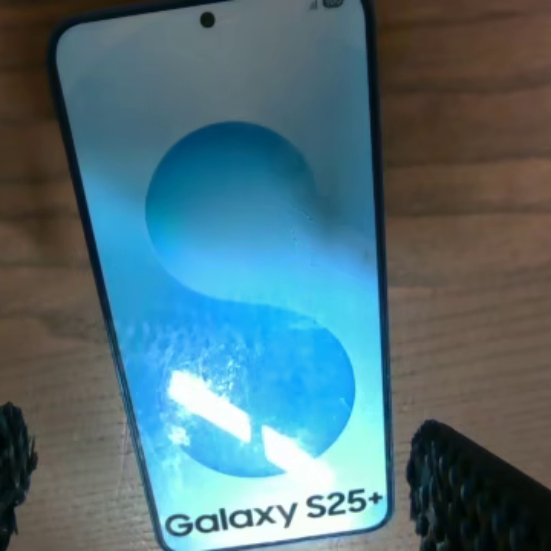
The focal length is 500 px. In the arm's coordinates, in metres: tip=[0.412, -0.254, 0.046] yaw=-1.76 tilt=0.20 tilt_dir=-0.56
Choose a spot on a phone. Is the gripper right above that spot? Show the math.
Phone: at (218, 104)
Going straight down, the gripper lands at: (204, 361)
Error right in the picture ≈ 0.004 m
Error up in the picture ≈ 0.066 m
Picture right, in the arm's axes = (cos(yaw), sin(yaw)) = (cos(-1.76), sin(-1.76)) = (-0.188, -0.982)
Picture up, in the arm's axes = (-sin(yaw), cos(yaw)) = (0.982, -0.188)
Move = error right × picture right + error up × picture up = 0.004 × (-0.188, -0.982) + 0.066 × (0.982, -0.188) = (0.064, -0.016) m
Goal = tip + move = (0.412, -0.254) + (0.064, -0.016) = (0.476, -0.270) m
Distance to move = √(0.064² + (-0.016)²) = 0.066 m
Lined up (within 0.02 m)? 0.066 ≥ 0.02, so no
